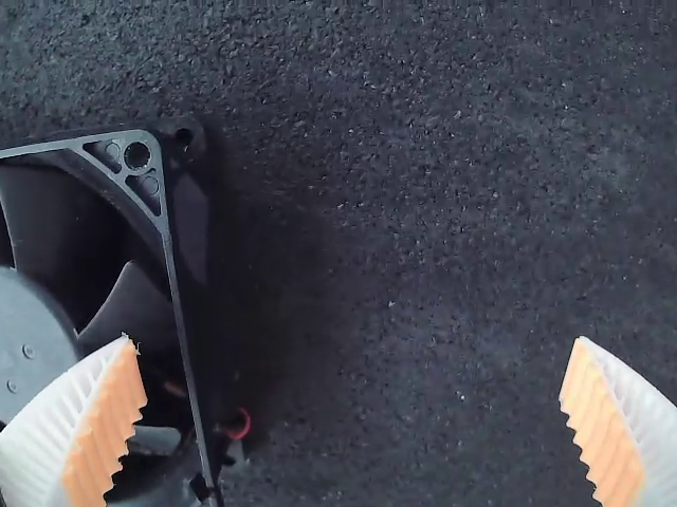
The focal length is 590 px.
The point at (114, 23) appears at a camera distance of eleven centimetres.
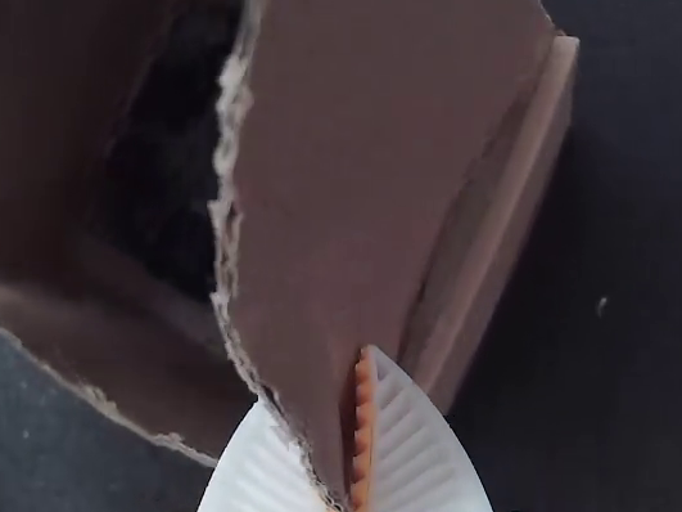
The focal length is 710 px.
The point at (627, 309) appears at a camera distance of twenty-two centimetres.
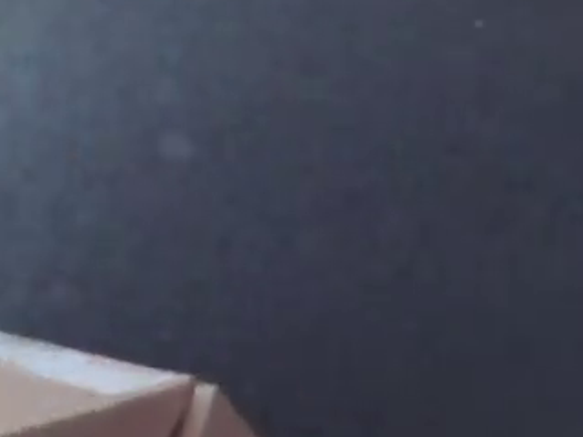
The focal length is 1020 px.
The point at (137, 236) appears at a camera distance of forty-two centimetres.
